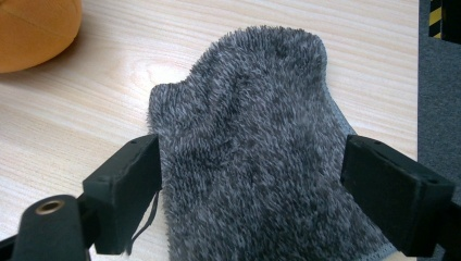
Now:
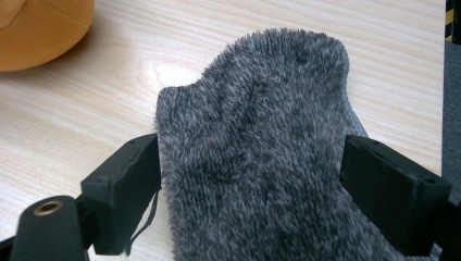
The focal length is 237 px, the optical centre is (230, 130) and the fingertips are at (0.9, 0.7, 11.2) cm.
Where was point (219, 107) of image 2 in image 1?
[206, 100]
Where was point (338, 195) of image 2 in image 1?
[320, 176]
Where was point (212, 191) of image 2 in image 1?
[202, 177]
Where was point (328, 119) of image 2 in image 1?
[310, 108]
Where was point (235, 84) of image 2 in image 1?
[219, 77]
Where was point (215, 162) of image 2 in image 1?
[204, 150]
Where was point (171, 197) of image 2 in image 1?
[163, 183]
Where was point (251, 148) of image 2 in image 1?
[237, 136]
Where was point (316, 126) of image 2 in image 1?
[296, 113]
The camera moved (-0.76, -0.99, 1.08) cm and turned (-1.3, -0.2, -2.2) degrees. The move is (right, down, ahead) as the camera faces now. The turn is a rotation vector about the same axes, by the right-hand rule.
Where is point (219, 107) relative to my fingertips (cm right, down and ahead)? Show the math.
In image 1: (206, 100)
Lens distortion: small
Corrected for the turn = (206, 100) rotated by (1.3, 0.2, 2.2) degrees = (208, 94)
Shift in y = 94 − 107 = -13 px
Pixels from centre = 94 − 130 = -36 px
Depth = (focal length × move down − pixels from centre × move ahead) ÷ shift = (237 × (-0.99) − (-36) × 1.08) ÷ (-13) = (-234.63 − (-38.88)) ÷ (-13) = -195.75 ÷ (-13) = 15.1 cm
Right of the camera = (x − centre x) × depth ÷ focal length = (219 − 230) × 15.1 ÷ 237 = -0.7 cm
Down from the camera = (y − centre y) × depth ÷ focal length = (107 − 130) × 15.1 ÷ 237 = -1.5 cm
From the fingertips = (right, down, depth) − fingertips = (-0.7, -1.5, 15.1) − (0.9, 0.7, 11.2) = (-1.6, -2.2, 3.9) cm
Would closing now pinch that exact spot? no
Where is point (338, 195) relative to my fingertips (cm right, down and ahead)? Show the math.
In image 1: (320, 176)
Lens distortion: small
Corrected for the turn = (320, 176) rotated by (1.3, 0.2, 2.2) degrees = (319, 174)
Shift in y = 174 − 195 = -21 px
Pixels from centre = 174 − 130 = 44 px
Depth = (focal length × move down − pixels from centre × move ahead) ÷ shift = (237 × (-0.99) − 44 × 1.08) ÷ (-21) = (-234.63 − 47.52) ÷ (-21) = -282.15 ÷ (-21) = 13.4 cm
Right of the camera = (x − centre x) × depth ÷ focal length = (338 − 230) × 13.4 ÷ 237 = 6.1 cm
Down from the camera = (y − centre y) × depth ÷ focal length = (195 − 130) × 13.4 ÷ 237 = 3.7 cm
From the fingertips = (right, down, depth) − fingertips = (6.1, 3.7, 13.4) − (0.9, 0.7, 11.2) = (5.2, 3.0, 2.2) cm
Would closing now pinch that exact spot? no
